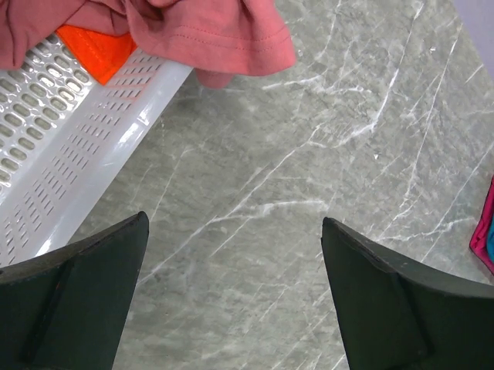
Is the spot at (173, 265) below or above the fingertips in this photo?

below

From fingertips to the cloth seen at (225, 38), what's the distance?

11.0 cm

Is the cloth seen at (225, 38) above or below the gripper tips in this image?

above

